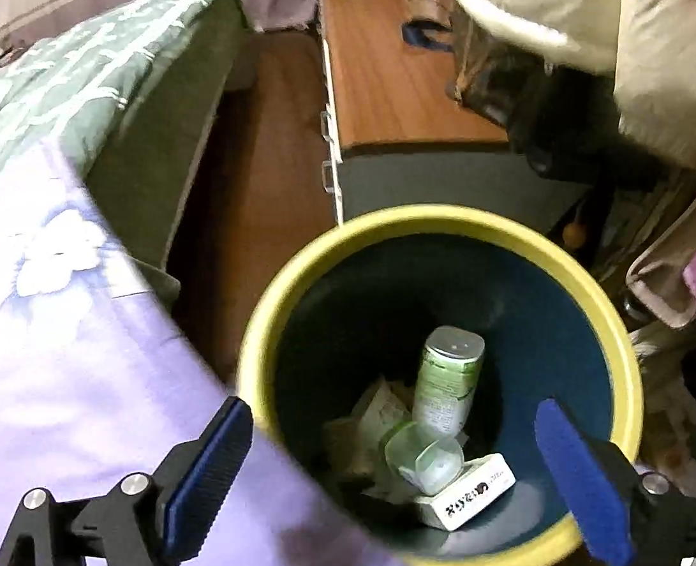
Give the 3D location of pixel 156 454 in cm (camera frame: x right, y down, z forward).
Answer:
(-7.9, 6.7, 13.4)

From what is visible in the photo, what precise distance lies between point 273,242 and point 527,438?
1067 mm

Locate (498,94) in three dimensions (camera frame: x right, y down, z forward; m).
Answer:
(0.222, -0.293, 0.520)

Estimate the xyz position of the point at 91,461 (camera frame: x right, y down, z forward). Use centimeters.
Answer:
(-11.4, 7.4, 13.0)

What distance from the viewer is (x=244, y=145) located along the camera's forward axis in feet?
5.124

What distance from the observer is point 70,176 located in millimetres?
225

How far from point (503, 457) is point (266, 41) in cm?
278.2

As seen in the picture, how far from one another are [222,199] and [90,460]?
1338 mm

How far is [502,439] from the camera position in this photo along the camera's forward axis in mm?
330

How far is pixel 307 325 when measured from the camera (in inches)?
10.09

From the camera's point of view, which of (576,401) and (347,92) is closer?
(576,401)

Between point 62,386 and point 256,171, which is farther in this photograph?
point 256,171

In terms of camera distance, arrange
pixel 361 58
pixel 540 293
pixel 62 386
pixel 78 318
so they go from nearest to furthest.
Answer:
1. pixel 62 386
2. pixel 78 318
3. pixel 540 293
4. pixel 361 58

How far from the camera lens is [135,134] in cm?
75.5

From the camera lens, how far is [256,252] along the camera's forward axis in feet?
4.016

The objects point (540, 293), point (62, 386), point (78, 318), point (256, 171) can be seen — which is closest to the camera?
point (62, 386)

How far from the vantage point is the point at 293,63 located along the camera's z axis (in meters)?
2.047

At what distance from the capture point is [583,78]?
266 mm

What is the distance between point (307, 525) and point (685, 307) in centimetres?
33.3

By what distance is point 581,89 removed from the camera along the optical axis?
0.907 feet

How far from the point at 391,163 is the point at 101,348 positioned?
46.7 centimetres

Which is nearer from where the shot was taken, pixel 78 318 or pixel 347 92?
pixel 78 318

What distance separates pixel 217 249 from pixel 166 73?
1.907 ft
